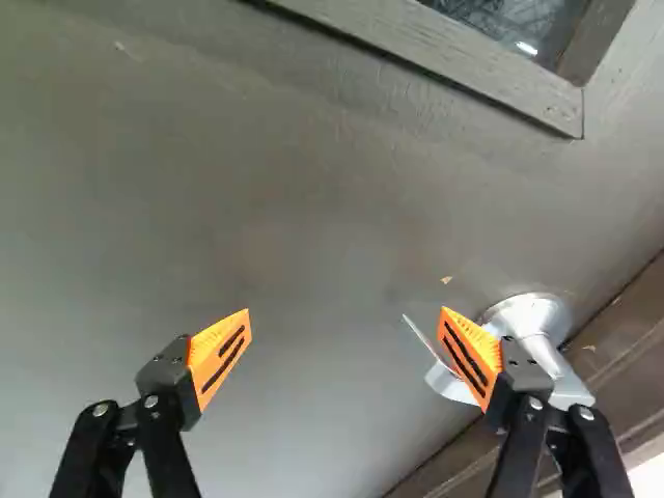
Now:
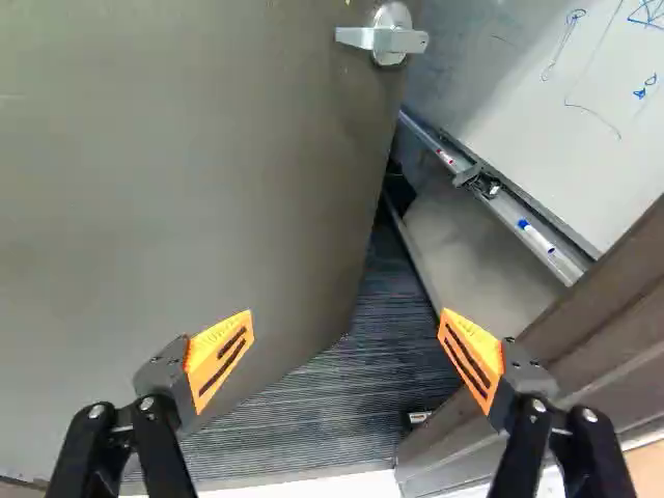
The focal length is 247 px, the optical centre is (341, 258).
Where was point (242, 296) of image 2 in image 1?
hidden
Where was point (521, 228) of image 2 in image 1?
hidden
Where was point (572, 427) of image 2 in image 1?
on the gripper
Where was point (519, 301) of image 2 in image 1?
hidden
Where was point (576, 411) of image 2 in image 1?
on the gripper
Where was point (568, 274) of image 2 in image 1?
hidden
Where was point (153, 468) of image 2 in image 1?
on the gripper
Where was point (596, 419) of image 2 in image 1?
on the gripper
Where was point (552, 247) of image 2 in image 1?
hidden
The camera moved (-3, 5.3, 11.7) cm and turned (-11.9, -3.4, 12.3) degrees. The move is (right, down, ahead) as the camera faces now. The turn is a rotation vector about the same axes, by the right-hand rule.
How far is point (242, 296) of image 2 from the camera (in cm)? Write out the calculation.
In image 1: hidden, so can't triangulate
Depth by eye ≈ 54.8 cm
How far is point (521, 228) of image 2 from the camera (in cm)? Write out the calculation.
In image 1: hidden, so can't triangulate
Depth by eye ≈ 66.3 cm
